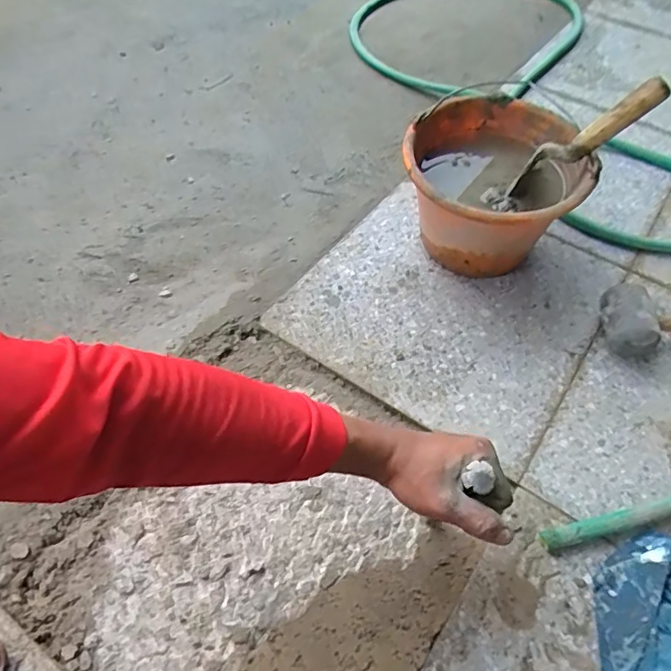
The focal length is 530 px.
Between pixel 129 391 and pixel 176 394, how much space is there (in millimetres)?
29

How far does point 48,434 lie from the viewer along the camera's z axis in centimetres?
26.7

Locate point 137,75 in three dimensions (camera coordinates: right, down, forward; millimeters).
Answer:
(-439, -577, 1189)

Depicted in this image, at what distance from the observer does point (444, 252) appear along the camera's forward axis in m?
0.737

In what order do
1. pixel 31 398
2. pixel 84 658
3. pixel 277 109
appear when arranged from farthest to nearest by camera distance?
pixel 277 109 → pixel 84 658 → pixel 31 398

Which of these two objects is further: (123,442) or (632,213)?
(632,213)

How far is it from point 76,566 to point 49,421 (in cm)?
35.5

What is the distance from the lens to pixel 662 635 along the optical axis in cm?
48.5

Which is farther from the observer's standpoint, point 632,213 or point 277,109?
point 277,109

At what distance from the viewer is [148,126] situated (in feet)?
3.242

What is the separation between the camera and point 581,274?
0.772m

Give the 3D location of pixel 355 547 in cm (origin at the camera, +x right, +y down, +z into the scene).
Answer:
(2.1, 22.2, 55.8)

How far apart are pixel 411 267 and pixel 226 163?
395 millimetres

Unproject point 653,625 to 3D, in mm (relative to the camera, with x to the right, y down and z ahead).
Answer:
(295, 270, 491)

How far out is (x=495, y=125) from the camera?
0.773m

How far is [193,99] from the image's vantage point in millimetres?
1064

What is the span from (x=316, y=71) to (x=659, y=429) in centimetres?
94.0

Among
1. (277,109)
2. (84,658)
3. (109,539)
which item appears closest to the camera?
(84,658)

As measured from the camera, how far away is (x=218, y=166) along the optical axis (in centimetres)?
92.6

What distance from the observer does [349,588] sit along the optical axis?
53.2cm

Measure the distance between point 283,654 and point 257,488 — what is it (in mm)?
163

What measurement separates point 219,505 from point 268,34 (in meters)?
1.106
